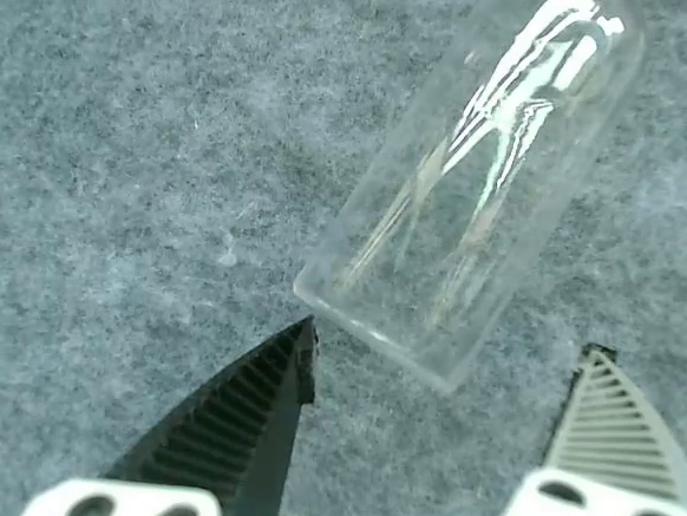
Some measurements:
How far is the spot at pixel (444, 318) from me, looking through this camera?
13.7 centimetres
What depth would a depth sensor at the camera report for the spot at pixel (384, 446)?
13.4 centimetres
Say the depth of the spot at pixel (298, 256).
14.1 centimetres
What distance is the spot at pixel (192, 123) from the camera at?
14.7 centimetres
